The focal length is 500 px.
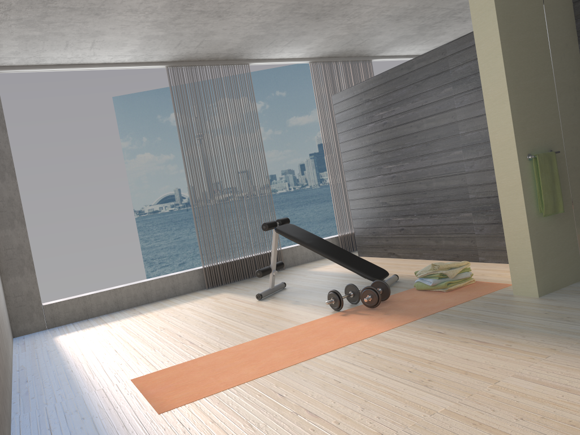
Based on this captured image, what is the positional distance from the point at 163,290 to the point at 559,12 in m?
4.77

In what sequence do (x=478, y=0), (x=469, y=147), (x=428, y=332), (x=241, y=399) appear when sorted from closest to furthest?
(x=241, y=399) → (x=428, y=332) → (x=478, y=0) → (x=469, y=147)

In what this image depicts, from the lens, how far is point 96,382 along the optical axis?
326cm

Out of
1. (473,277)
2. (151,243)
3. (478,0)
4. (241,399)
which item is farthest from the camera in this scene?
(151,243)

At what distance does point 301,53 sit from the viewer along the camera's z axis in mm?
6604

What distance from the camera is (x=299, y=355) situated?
3069mm

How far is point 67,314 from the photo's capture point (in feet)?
17.9

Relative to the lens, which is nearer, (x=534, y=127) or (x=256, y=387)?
(x=256, y=387)

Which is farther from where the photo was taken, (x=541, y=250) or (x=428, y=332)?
(x=541, y=250)

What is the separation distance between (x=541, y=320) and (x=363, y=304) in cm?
142

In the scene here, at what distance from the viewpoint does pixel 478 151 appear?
4.70 m

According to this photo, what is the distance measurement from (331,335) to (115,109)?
1405 inches

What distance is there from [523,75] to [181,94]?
13.0ft

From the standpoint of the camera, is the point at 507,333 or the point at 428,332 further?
the point at 428,332

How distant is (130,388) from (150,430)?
2.32 ft

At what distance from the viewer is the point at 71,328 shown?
5157 millimetres

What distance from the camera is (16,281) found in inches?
206

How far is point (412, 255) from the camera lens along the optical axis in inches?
227

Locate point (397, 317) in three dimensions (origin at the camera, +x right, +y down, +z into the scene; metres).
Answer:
(0.75, 0.70, 3.53)

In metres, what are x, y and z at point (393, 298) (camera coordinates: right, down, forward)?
(0.84, 0.66, 4.07)

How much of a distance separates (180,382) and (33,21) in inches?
128

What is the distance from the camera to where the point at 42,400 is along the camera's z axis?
10.1ft

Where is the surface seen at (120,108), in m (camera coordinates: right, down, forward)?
(-12.05, -7.74, 35.67)
